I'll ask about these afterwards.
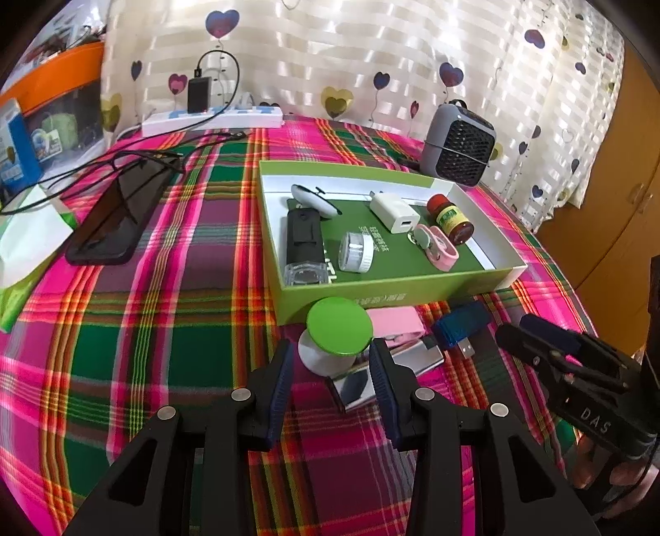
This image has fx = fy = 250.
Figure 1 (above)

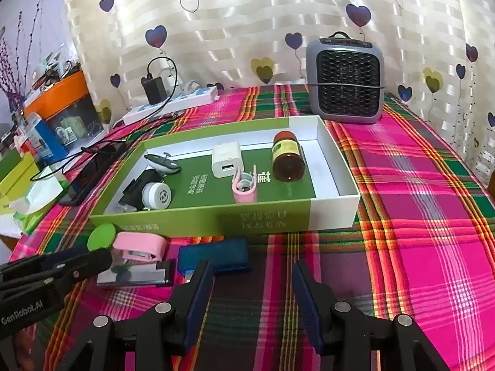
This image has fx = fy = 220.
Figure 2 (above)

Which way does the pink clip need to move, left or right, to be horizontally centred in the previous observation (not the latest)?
Left
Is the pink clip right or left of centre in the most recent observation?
Left
